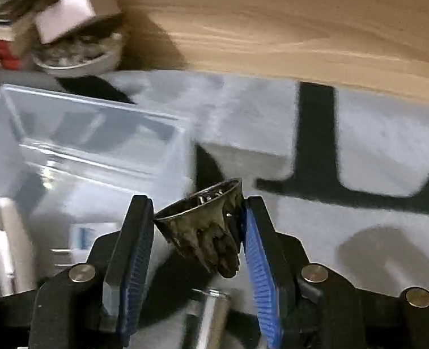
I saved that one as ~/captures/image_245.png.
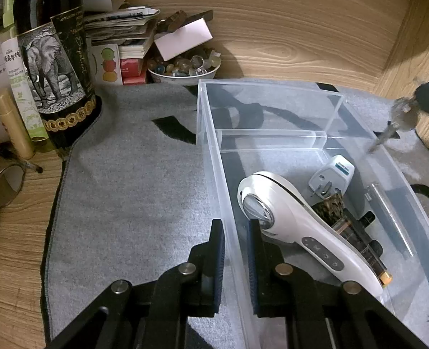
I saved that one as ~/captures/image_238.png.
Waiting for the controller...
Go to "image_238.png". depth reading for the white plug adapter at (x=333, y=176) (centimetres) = 18.2
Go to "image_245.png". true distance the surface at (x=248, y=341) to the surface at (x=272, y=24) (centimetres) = 31.2
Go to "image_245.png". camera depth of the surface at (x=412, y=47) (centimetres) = 33.1
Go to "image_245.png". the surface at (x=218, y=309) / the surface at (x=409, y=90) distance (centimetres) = 34.0
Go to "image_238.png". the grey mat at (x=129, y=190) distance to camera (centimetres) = 19.4
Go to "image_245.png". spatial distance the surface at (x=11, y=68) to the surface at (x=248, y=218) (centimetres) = 34.7
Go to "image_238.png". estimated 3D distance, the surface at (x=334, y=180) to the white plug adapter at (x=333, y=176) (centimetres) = 0.5
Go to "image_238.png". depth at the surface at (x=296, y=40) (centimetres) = 33.1
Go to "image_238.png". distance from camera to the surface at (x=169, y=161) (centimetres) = 22.0
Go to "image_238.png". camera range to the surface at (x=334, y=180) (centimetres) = 18.1
